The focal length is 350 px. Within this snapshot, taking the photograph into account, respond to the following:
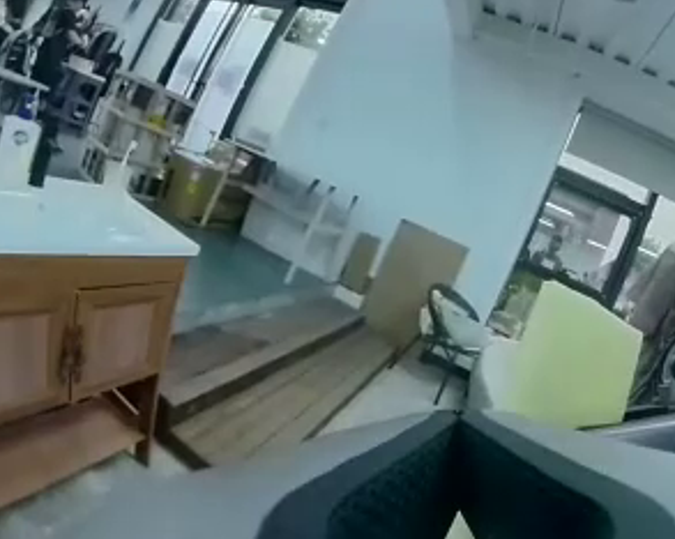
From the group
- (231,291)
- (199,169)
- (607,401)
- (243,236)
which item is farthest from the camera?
(243,236)

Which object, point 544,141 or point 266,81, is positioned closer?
point 544,141

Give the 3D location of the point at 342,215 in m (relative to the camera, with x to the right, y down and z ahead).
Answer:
(0.027, -0.406, 2.651)

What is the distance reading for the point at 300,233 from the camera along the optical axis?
9.472 ft

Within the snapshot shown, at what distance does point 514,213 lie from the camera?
233.0 cm

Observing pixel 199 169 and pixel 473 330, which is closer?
pixel 473 330

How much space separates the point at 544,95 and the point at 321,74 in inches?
77.72

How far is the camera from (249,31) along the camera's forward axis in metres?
3.77

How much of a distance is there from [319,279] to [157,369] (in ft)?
6.19

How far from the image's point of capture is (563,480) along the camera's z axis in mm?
59

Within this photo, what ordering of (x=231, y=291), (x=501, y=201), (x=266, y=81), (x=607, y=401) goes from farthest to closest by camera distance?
(x=266, y=81)
(x=501, y=201)
(x=231, y=291)
(x=607, y=401)

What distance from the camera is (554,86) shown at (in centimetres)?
211.6

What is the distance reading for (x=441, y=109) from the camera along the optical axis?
2.52 metres

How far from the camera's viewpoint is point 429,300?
2.30 meters

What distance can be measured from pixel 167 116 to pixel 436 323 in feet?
8.69

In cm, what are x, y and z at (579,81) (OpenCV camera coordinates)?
(179.1, -148.2, 202.0)

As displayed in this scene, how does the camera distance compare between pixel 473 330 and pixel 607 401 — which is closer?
pixel 607 401

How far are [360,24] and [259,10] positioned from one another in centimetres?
174.7

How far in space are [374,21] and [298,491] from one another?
3512mm

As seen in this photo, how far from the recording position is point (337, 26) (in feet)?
9.52

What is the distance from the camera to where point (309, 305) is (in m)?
2.51

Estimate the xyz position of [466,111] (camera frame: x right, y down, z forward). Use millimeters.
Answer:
(960, -1253, 2434)

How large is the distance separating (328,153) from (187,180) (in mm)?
1152
